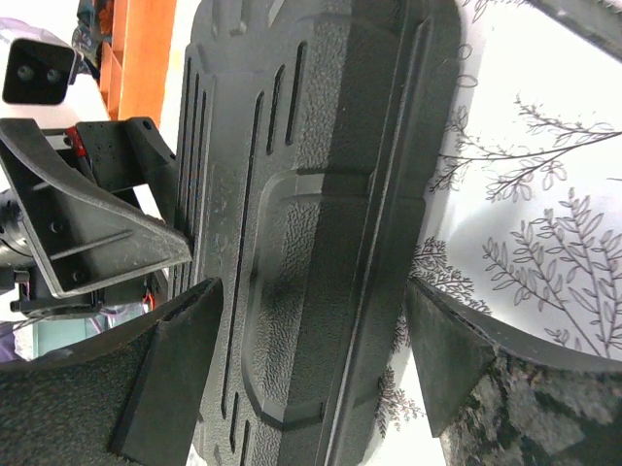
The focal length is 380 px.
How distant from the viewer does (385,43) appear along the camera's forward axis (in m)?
0.117

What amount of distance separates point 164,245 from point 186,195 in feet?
0.103

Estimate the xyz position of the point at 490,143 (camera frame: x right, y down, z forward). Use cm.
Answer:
(6.4, -3.4, 13.7)

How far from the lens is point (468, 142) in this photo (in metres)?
0.144

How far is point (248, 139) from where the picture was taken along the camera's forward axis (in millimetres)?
151

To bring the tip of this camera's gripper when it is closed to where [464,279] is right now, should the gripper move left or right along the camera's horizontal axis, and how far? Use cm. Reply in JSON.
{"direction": "right", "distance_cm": 5.9}

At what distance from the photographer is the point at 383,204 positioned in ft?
0.436

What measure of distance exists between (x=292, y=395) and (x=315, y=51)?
0.117 metres

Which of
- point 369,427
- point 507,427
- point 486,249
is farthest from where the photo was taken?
point 369,427

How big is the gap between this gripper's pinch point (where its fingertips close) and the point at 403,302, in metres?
0.047

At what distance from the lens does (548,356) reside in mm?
69

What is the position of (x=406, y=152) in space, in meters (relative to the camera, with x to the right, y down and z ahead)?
(0.032, -0.029, 0.132)

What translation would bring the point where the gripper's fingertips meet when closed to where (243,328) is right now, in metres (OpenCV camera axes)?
(-0.028, 0.019, 0.006)

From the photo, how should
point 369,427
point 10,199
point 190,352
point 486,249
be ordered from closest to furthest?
point 190,352 → point 486,249 → point 369,427 → point 10,199

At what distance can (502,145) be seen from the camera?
0.133 meters

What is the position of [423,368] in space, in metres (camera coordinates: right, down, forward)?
(0.035, 0.042, 0.121)

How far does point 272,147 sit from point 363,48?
0.147 feet

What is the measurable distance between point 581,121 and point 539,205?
2.7 centimetres

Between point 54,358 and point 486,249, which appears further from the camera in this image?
point 486,249

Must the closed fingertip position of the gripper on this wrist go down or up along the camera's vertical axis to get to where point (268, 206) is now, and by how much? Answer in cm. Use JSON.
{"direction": "up", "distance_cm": 3.0}

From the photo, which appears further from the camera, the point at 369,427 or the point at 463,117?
the point at 369,427

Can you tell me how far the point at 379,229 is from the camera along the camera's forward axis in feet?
0.442

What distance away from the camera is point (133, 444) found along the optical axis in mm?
77

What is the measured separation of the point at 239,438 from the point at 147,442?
3.41 inches

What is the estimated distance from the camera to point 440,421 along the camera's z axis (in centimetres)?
10.4

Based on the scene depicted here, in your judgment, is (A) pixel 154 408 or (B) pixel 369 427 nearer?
(A) pixel 154 408

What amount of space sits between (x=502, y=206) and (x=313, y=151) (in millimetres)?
71
